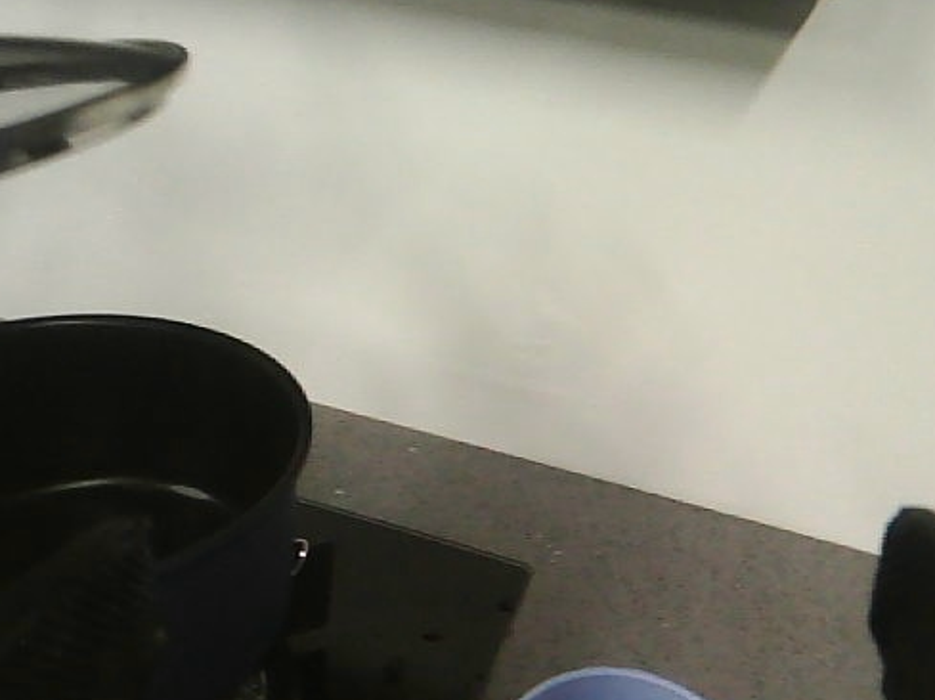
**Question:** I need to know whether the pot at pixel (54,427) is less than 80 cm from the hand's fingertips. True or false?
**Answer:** True.

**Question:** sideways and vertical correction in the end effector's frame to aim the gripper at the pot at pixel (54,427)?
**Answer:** 19.4 cm to the left, then 10.7 cm down.

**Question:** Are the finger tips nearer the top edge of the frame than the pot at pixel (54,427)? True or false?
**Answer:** False.

